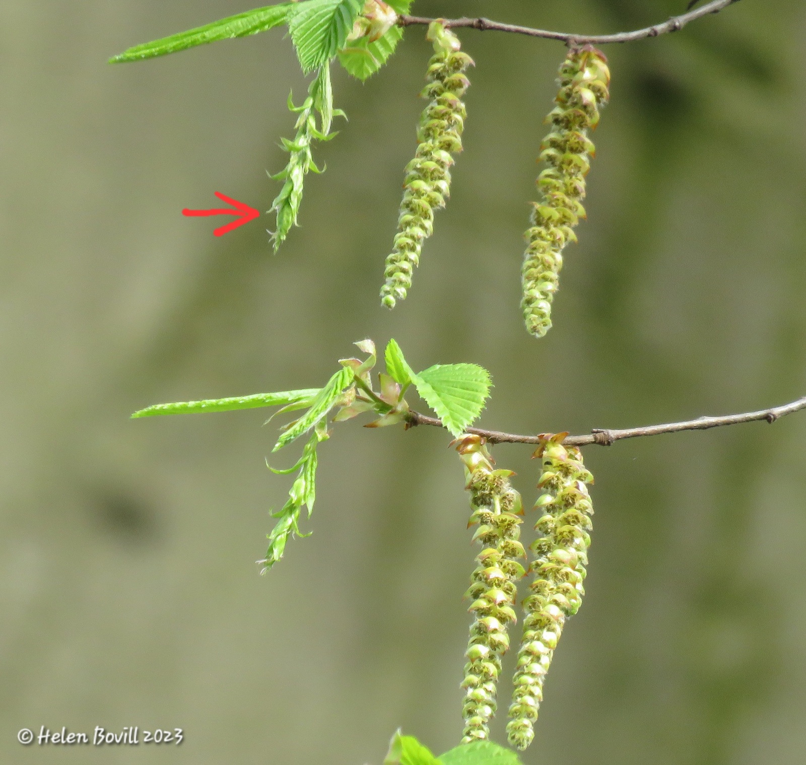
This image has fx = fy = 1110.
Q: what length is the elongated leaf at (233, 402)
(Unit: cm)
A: roughly 2.7cm
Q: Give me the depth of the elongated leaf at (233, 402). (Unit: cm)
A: roughly 15.9cm
